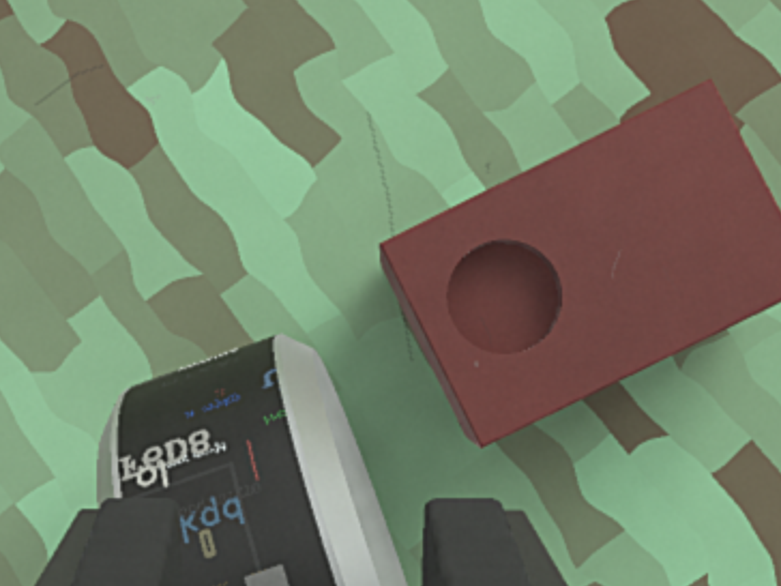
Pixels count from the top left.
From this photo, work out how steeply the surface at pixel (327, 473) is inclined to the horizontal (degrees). 53
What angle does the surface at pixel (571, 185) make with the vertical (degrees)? 90
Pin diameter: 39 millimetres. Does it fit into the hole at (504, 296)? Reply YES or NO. NO
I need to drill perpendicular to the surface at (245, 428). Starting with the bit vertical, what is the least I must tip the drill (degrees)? 43
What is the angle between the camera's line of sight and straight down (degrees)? 4
